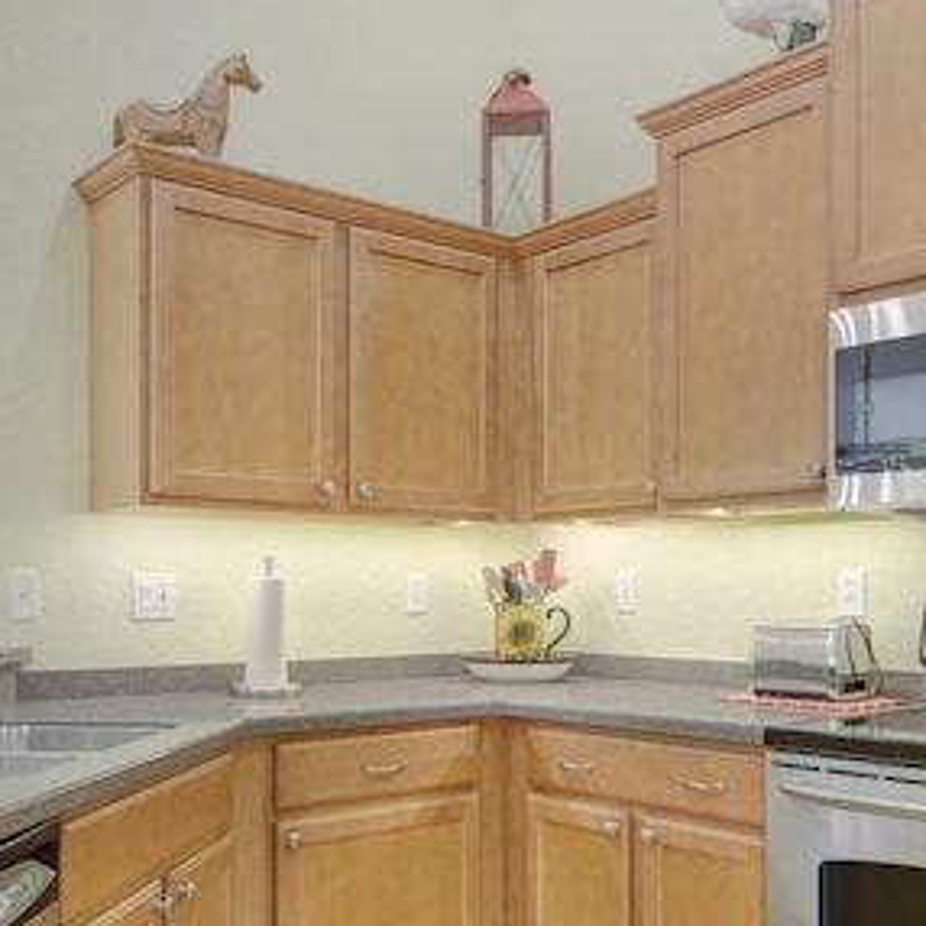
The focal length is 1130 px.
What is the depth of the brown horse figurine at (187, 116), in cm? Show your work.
Edge pixels: (113, 147), (261, 79)
True size ≈ 38.8 cm
Size in pixels = sqrt((261 - 113)^2 + (147 - 79)^2) = 163 px
Depth = focal length * true size / size in pixels = 1130 * 38.8 / 163 = 269.0 cm
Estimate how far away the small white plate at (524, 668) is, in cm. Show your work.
Edge pixels: (463, 667), (573, 670)
True size ≈ 29.9 cm
Size in pixels = sqrt((573 - 463)^2 + (670 - 667)^2) = 110 px
Depth = focal length * true size / size in pixels = 1130 * 29.9 / 110 = 307.2 cm
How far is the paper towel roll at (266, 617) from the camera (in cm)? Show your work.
Edge pixels: (266, 556), (266, 696)
True size ≈ 34.3 cm
Size in pixels = 696 - 556 = 140 px
Depth = focal length * true size / size in pixels = 1130 * 34.3 / 140 = 276.9 cm
